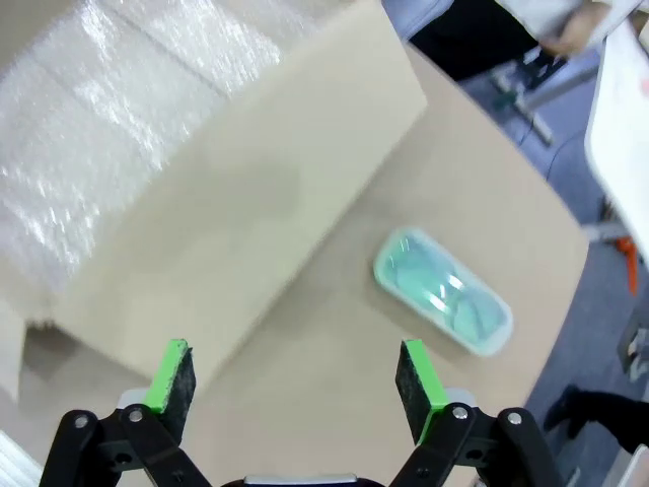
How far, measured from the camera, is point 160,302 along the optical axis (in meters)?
0.21

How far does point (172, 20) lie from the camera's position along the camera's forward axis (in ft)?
0.93

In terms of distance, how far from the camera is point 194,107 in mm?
287

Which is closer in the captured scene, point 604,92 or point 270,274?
point 270,274

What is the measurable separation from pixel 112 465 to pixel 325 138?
0.24 m

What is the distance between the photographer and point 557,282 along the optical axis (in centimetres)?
40.1

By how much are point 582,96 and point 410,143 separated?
2185 mm

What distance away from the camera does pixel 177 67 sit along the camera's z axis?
284 millimetres

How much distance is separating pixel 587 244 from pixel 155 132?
0.55 m

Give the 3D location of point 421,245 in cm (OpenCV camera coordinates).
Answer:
(9.1, -0.5, 34.0)

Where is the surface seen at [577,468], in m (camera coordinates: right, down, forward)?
(1.458, 1.257, 1.486)

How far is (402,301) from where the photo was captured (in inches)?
13.20

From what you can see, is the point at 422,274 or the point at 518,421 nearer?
the point at 518,421

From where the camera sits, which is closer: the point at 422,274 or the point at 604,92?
the point at 422,274

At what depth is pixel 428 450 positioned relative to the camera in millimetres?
78

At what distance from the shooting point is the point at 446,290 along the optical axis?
0.34 meters

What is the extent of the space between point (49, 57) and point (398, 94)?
13.37 inches

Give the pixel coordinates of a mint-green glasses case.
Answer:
(441, 292)
